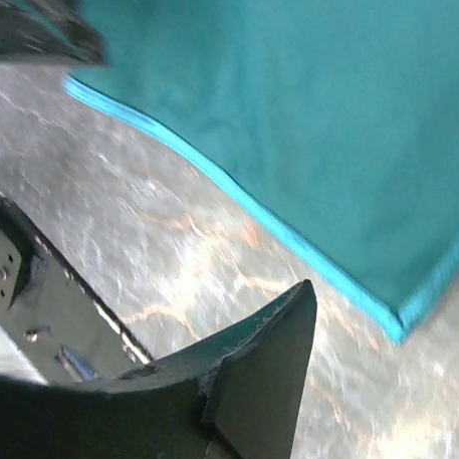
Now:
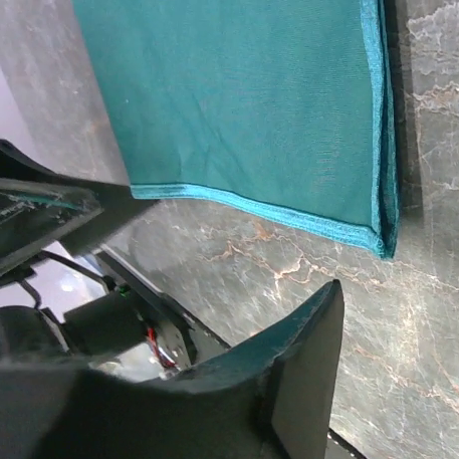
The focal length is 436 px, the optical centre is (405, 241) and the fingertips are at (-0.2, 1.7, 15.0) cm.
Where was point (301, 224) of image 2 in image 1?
[306, 257]
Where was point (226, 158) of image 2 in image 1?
[244, 144]
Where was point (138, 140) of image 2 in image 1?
[116, 43]
